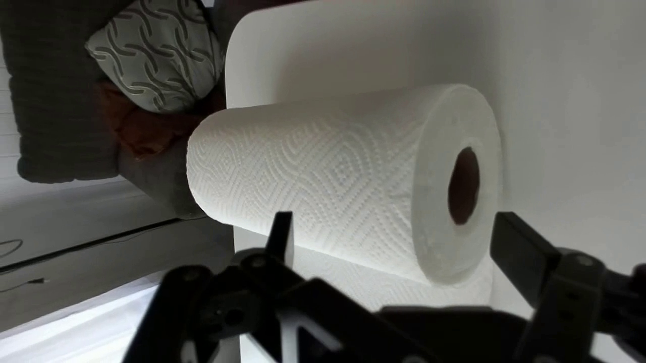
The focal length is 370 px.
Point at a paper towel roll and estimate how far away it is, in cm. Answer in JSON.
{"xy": [375, 162], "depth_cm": 20.5}
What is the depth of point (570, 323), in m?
0.082
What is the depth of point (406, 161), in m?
0.192
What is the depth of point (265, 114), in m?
0.312
